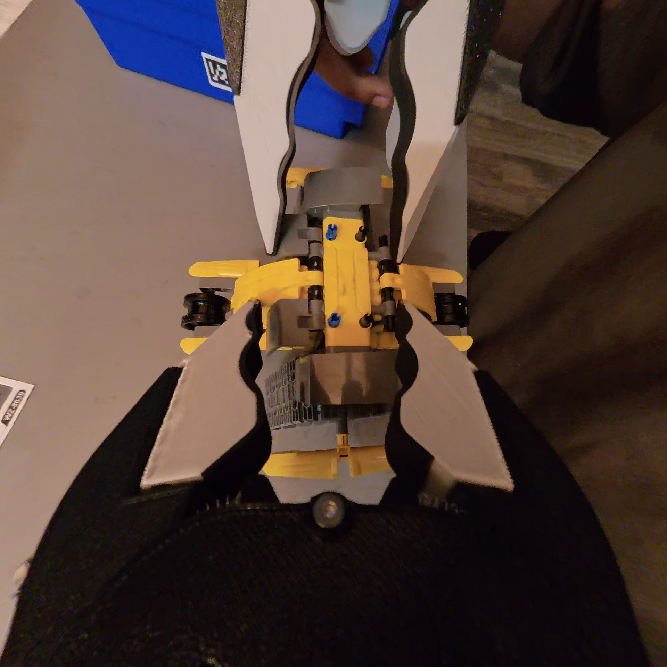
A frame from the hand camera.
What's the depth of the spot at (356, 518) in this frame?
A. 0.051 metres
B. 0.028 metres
A. 0.051 metres
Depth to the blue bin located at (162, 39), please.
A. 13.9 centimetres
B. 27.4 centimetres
B. 27.4 centimetres
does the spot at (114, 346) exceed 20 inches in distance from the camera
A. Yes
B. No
B. No
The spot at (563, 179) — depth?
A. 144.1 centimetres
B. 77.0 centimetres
A. 144.1 centimetres
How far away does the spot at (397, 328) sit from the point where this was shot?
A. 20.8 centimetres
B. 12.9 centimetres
B. 12.9 centimetres
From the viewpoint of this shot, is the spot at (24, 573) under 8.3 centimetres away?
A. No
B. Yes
A. No
